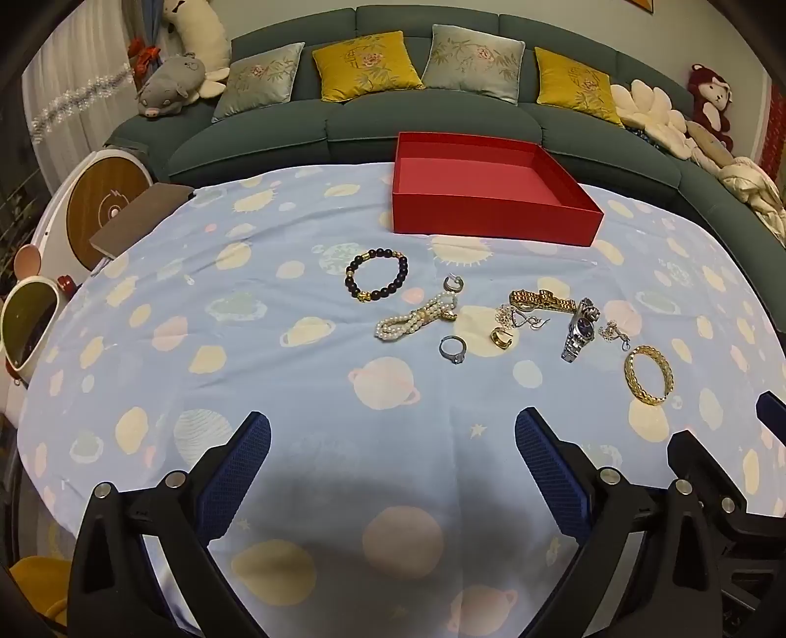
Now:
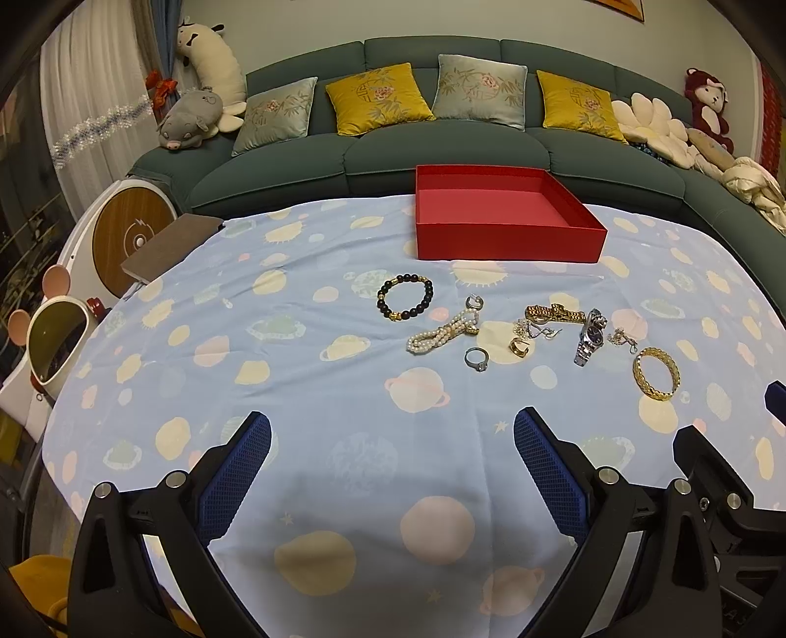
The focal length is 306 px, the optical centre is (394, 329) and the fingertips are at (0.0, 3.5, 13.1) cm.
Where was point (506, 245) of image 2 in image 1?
[492, 221]
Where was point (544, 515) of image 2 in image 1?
[522, 527]
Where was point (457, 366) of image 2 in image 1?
[430, 357]
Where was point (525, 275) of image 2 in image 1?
[511, 255]
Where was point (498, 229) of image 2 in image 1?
[484, 202]
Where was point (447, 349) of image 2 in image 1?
[419, 337]
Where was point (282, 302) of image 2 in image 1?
[244, 278]
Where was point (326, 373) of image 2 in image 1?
[285, 361]
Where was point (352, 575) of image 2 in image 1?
[313, 587]
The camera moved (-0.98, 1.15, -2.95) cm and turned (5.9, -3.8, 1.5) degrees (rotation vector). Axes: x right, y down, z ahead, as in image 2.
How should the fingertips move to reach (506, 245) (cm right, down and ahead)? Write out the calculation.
Same point in image 1: (492, 221)
Lens distortion: small
Without the rotation = (492, 221) rotated by (-5.9, 3.8, -1.5) degrees = (509, 251)
Parallax in y = 251 − 245 = 6 px, too small to triangulate
Estimated depth ≈ 32.4 cm
Right of the camera ≈ 12.8 cm
Down from the camera ≈ -9.7 cm
From the fingertips = (right, down, depth) − fingertips = (12.8, -9.7, 32.4) − (0.0, 3.5, 13.1) = (12.8, -13.2, 19.3) cm
Would the fingertips close on that exact spot? no
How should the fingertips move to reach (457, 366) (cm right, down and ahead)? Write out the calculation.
Same point in image 1: (430, 357)
Lens distortion: small
Without the rotation = (430, 357) rotated by (-5.9, 3.8, -1.5) degrees = (453, 388)
Parallax in y = 388 − 366 = 22 px
Pixels from centre = 388 − 329 = 59 px
Depth = (focal length × move down − pixels from centre × move ahead) ÷ parallax = (306 × 1.15 − 59 × (-2.95)) ÷ 22 = (351.9 − (-174.05)) ÷ 22 = 525.95 ÷ 22 = 23.9 cm
Right of the camera = (x − centre x) × depth ÷ focal length = (457 − 394) × 23.9 ÷ 306 = 4.9 cm
Down from the camera = (y − centre y) × depth ÷ focal length = (366 − 329) × 23.9 ÷ 306 = 2.9 cm
From the fingertips = (right, down, depth) − fingertips = (4.9, 2.9, 23.9) − (0.0, 3.5, 13.1) = (4.9, -0.6, 10.8) cm
Would the fingertips close on that exact spot? no
